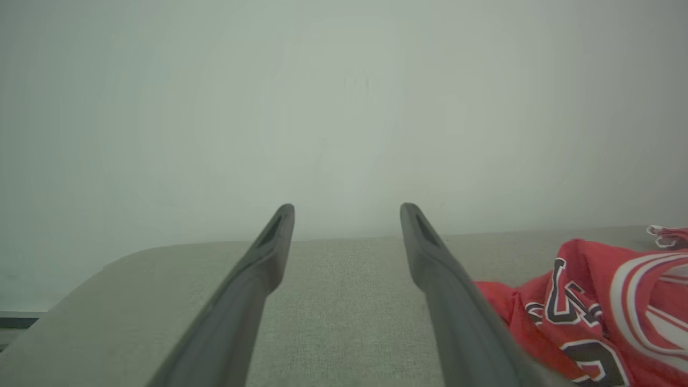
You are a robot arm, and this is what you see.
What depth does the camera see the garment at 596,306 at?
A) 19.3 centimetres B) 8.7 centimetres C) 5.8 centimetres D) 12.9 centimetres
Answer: A
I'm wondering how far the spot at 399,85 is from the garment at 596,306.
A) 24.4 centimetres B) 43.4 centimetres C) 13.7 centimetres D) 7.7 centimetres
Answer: B
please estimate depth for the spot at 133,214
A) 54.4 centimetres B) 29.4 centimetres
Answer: A
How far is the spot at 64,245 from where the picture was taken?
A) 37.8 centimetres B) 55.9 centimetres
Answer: B
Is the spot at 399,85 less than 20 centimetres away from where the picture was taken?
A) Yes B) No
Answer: B
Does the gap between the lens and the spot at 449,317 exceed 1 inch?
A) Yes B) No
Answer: A
